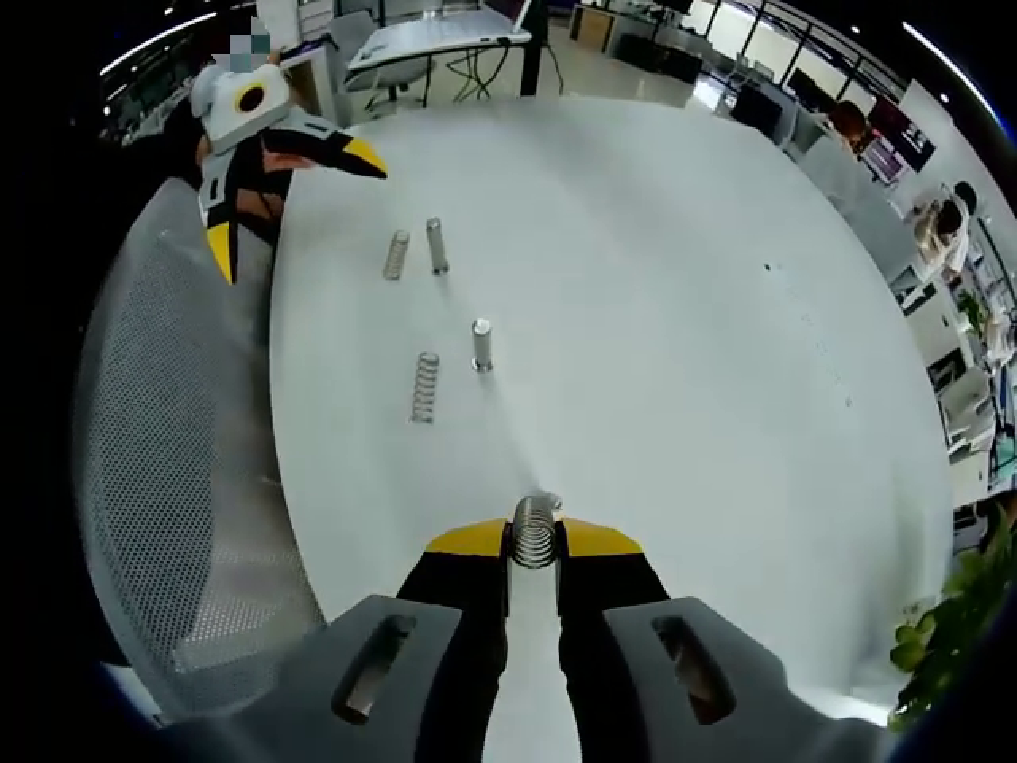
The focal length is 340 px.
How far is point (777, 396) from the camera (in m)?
0.276
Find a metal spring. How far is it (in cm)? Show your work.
Location: (425, 382)
Endpoints: (421, 421), (429, 353)
Span in pixels = sqrt((429 - 421)**2 + (421 - 353)**2) = 68 px
Physical span ~ 5.3 cm
Depth = focal length * physical span / span in pixels = 340 * 5.3 / 68 = 26.5 cm
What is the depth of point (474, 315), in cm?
27.7
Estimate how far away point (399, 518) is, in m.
0.209
